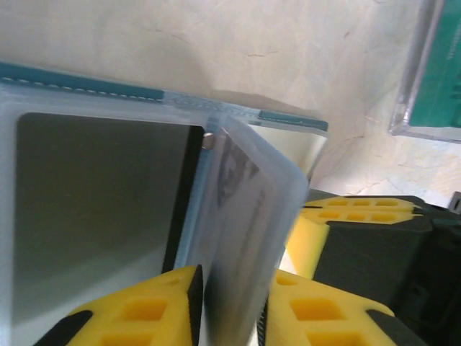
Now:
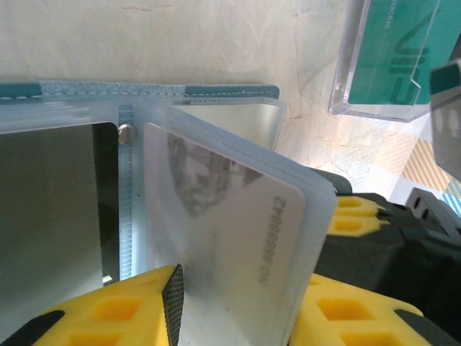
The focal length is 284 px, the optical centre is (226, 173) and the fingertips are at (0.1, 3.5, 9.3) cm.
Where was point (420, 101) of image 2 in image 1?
out of view
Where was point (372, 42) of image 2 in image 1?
[434, 70]
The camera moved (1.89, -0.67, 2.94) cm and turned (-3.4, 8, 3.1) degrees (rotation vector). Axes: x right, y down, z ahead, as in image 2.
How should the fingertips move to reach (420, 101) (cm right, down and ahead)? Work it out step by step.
In image 1: out of view, so can't triangulate
Depth by eye ~ 18.4 cm
Right of the camera ~ 12.8 cm
Down from the camera ~ -4.8 cm
From the fingertips = (right, down, depth) - fingertips = (12.8, -4.8, 18.4) - (0.1, 3.5, 9.3) = (12.7, -8.3, 9.1) cm
Would the fingertips close on that exact spot? no
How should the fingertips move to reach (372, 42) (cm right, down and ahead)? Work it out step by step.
In image 1: (434, 70)
Lens distortion: small
Corrected for the turn = (434, 70) rotated by (3.4, -8, -3.1) degrees = (377, 51)
Parallax in y = 51 - 42 = 9 px, too small to triangulate
Depth by eye ~ 17.0 cm
Right of the camera ~ 8.9 cm
Down from the camera ~ -8.0 cm
From the fingertips = (right, down, depth) - fingertips = (8.9, -8.0, 17.0) - (0.1, 3.5, 9.3) = (8.8, -11.5, 7.7) cm
Would the fingertips close on that exact spot? no
